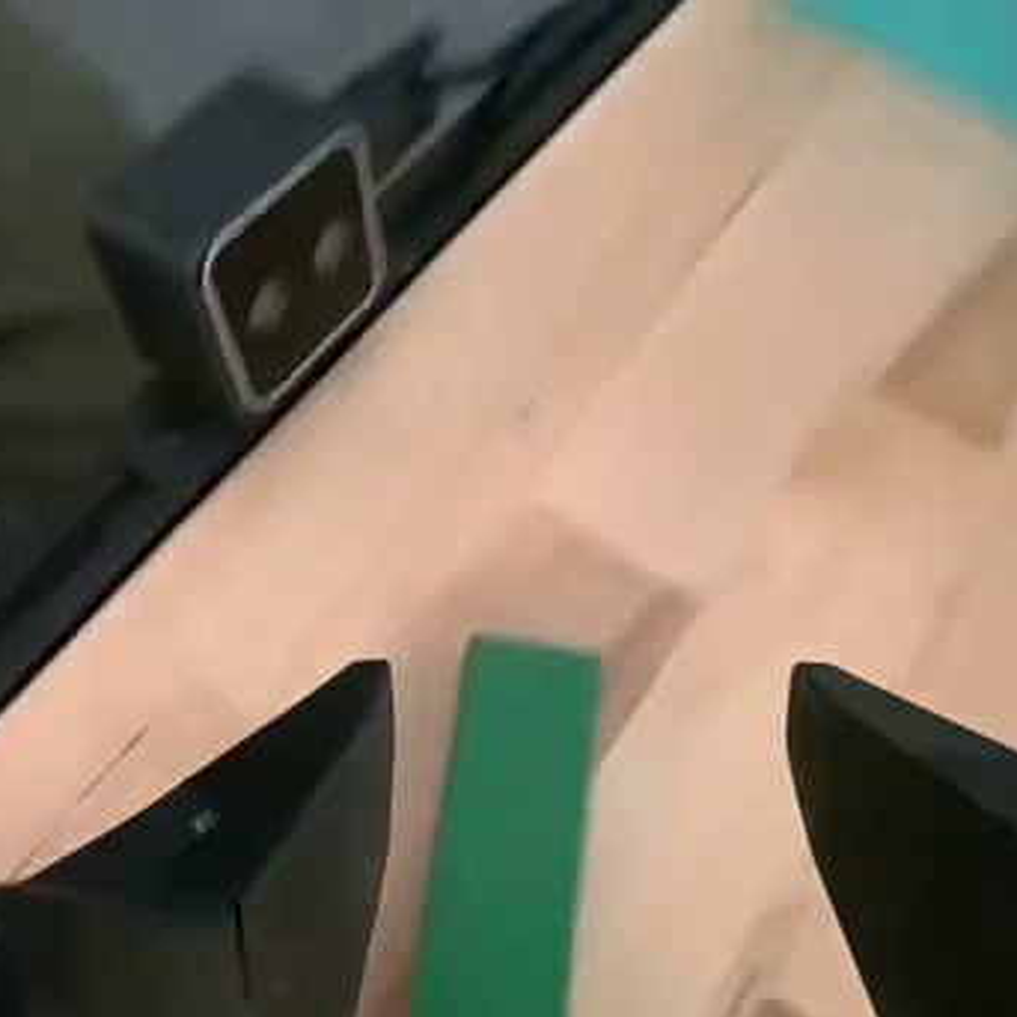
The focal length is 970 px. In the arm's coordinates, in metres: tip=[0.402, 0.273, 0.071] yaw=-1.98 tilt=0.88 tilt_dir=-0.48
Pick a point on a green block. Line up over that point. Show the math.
Green block: at (501, 896)
Where the gripper would land: (560, 818)
Error right in the image ~ -0.010 m
Error up in the image ~ -0.013 m
Image right, in the arm's axes = (cos(yaw), sin(yaw)) = (cos(-1.98), sin(-1.98)) = (-0.398, -0.917)
Image up, in the arm's axes = (-sin(yaw), cos(yaw)) = (0.917, -0.398)
Move = error right * image right + error up * image up = -0.010 * (-0.398, -0.917) + (-0.013) * (0.917, -0.398) = (-0.008, 0.014) m
New position = tip + move = (0.402, 0.273) + (-0.008, 0.014) = (0.394, 0.287) m
Length of the move = sqrt((-0.008)**2 + 0.014**2) = 0.016 m
Lined up before the move (within 0.02 m)? 0.016 < 0.02, so yes
